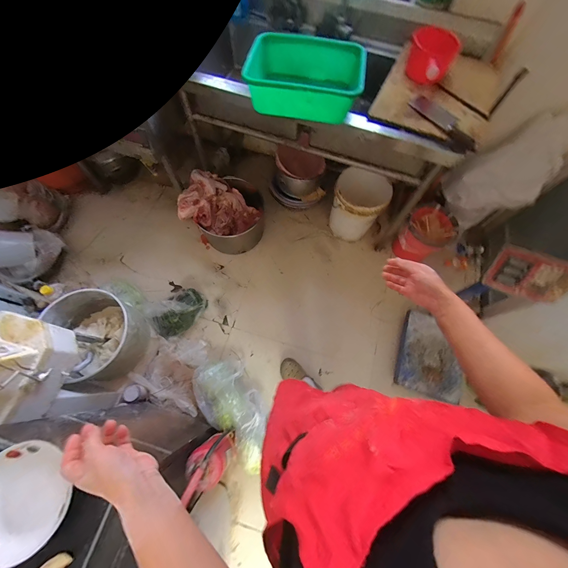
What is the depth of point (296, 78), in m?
0.794
